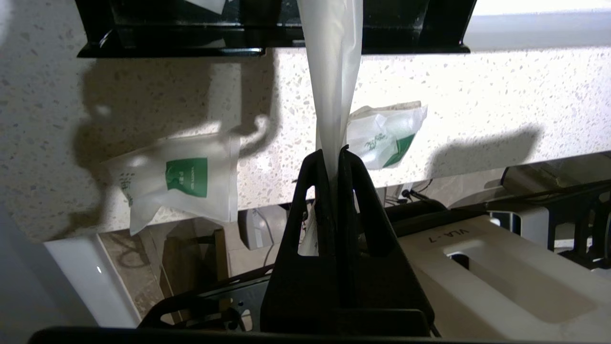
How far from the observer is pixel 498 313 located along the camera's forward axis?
0.286 metres

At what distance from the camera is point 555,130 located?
33.6 cm

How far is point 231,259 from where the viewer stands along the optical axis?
4.625ft

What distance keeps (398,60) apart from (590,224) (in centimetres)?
52.5

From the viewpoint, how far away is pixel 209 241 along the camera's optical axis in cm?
142.1

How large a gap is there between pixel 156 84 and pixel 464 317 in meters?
0.335

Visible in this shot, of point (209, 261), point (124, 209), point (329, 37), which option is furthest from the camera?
point (209, 261)

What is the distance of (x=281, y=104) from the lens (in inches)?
9.24

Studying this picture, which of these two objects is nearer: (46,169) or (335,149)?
(335,149)

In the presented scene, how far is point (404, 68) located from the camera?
24.6cm

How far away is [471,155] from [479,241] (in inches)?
5.78

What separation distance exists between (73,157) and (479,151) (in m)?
0.361

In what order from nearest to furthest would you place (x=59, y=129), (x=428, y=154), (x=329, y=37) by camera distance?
(x=329, y=37) < (x=59, y=129) < (x=428, y=154)

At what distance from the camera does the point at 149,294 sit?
681 millimetres

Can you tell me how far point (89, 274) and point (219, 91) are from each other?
55.5 cm

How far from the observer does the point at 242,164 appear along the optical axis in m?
0.254

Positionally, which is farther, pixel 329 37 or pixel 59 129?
pixel 59 129

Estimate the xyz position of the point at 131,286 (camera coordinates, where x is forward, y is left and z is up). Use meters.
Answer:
(0.649, 0.368, -0.232)

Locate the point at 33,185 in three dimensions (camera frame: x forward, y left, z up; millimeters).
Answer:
(217, 193, -6)

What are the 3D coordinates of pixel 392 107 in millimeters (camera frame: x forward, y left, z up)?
(263, -73, 58)

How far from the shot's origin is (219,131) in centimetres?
23.3

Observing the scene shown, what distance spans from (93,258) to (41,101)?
1.572 feet
